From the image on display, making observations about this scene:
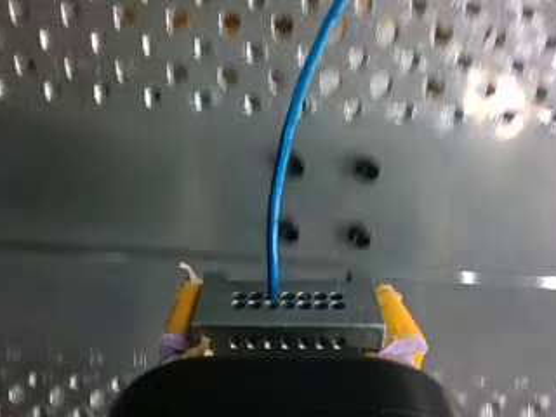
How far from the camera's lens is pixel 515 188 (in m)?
0.217

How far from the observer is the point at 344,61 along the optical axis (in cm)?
20.6

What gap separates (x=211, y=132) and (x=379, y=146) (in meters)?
0.069

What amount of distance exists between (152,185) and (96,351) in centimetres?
8.7

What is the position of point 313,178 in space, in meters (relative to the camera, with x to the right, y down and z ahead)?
(0.015, -0.013, 0.219)

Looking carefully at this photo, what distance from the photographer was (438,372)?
242 millimetres

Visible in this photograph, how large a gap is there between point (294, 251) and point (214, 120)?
65 mm

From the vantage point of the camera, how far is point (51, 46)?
207 mm

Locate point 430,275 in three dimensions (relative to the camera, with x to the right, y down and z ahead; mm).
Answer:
(67, 29, 229)

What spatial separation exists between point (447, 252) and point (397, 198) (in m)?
0.033

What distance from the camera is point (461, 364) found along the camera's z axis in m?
0.240

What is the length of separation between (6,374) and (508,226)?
24.0 cm

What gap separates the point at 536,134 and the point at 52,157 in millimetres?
198

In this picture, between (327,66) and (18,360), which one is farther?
(18,360)

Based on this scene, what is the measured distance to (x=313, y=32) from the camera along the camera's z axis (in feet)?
0.667

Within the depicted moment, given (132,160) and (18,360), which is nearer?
(132,160)

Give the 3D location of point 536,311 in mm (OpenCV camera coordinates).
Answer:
(115, 46, 232)

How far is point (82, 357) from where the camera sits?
0.806ft

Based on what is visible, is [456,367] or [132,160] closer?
[132,160]

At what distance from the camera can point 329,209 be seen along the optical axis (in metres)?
0.222

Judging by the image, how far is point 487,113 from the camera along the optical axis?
0.688 feet
